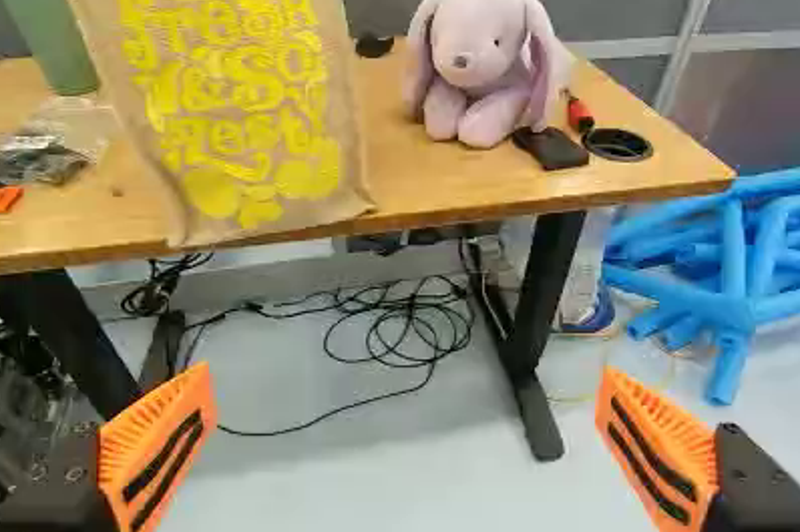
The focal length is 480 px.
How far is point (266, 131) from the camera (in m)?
0.438
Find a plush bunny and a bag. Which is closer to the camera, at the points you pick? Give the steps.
Plush bunny: pixel (483, 63), depth ≈ 56.0 cm
Bag: pixel (226, 21), depth ≈ 38.3 cm
Depths: 38.3 < 56.0
Closer to the camera: bag
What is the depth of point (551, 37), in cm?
56.1
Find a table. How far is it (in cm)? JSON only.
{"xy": [479, 193], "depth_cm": 55.4}
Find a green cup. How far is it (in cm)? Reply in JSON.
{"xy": [49, 25], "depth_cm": 68.0}
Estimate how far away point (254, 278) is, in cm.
137.6
